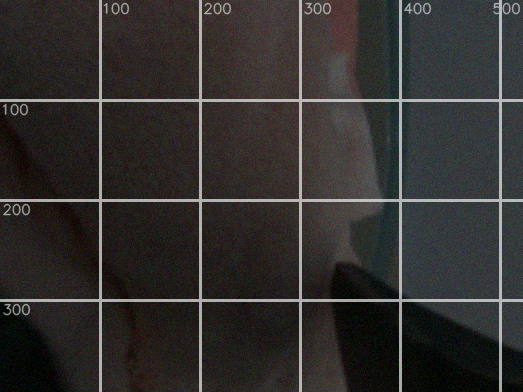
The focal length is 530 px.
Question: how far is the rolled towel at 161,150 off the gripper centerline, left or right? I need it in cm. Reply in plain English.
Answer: It comes to 0.9 centimeters to the left.

